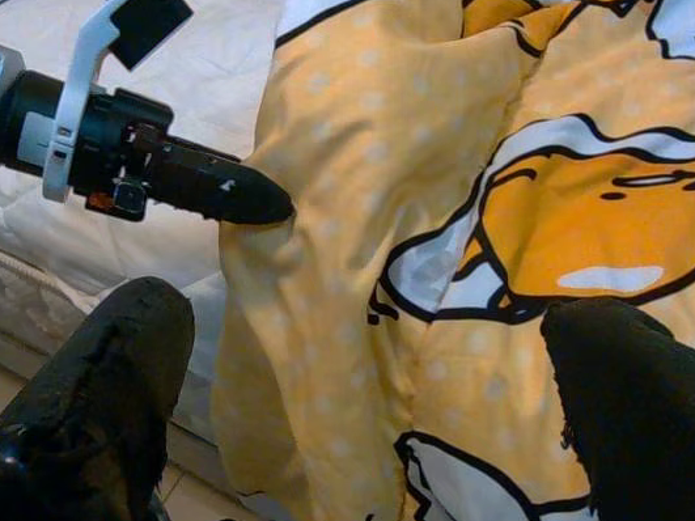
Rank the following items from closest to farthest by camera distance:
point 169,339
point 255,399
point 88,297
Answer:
point 169,339 → point 255,399 → point 88,297

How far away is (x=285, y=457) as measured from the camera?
0.382 metres

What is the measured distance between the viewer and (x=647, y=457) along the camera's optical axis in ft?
0.239

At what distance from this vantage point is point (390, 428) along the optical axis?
30.0 centimetres

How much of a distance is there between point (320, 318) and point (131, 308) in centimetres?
19.9

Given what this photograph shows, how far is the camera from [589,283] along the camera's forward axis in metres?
0.277

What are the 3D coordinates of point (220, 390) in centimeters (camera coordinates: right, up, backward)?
(-8.9, -9.1, -36.8)

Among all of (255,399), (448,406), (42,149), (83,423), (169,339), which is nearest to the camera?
(83,423)

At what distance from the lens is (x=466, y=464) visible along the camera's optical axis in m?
0.282

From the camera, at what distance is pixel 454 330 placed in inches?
11.23

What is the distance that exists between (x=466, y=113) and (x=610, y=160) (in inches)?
3.78

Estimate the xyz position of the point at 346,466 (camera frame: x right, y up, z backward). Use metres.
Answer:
(-0.001, -0.118, -0.303)

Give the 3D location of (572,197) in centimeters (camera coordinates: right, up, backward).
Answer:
(13.0, 3.7, -31.1)

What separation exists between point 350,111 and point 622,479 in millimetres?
218

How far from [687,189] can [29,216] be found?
518 millimetres

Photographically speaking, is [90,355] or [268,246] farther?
[268,246]

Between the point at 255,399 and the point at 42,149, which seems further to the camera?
the point at 255,399

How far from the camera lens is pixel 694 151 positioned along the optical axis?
0.318 meters

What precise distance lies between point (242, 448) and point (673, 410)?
0.373 metres

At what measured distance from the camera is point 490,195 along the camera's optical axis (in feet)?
1.003

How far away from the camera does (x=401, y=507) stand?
323 millimetres

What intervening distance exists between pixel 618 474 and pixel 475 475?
0.217 metres
